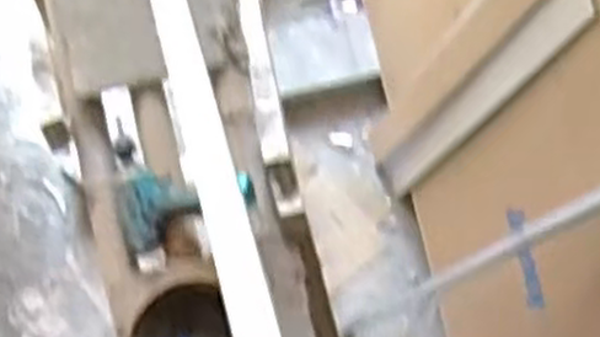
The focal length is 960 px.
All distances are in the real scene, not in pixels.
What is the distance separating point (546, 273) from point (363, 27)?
3.717 ft

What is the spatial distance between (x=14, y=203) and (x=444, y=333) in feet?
4.261

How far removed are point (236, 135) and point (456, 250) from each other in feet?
4.183

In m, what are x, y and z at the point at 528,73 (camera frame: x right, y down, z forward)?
(0.455, -0.190, 1.945)

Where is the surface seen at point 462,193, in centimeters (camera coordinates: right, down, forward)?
(41.7, 6.5, 248.6)

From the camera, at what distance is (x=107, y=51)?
146.1 centimetres

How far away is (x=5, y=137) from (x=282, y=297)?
1741 mm

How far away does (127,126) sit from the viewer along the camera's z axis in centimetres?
147.0

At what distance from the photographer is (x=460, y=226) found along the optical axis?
2.540 m

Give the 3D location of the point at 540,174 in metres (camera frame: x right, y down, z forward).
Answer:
(0.520, 0.012, 2.107)

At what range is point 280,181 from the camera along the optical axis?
4.672 feet

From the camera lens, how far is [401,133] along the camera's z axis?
9.025 ft

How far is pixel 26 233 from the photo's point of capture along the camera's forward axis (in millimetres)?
2802

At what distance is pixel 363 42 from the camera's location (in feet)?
9.493

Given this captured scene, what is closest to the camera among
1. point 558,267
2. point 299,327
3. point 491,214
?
point 299,327

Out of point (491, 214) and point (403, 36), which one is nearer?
point (491, 214)

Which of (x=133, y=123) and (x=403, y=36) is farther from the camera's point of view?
(x=403, y=36)

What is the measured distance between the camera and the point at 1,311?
273.1cm

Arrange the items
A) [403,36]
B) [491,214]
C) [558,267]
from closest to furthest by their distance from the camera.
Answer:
[558,267] → [491,214] → [403,36]

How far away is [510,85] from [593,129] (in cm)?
27.7

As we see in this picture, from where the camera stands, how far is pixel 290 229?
139.6cm

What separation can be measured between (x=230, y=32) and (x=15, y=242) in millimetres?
1559

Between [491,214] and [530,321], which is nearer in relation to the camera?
[530,321]
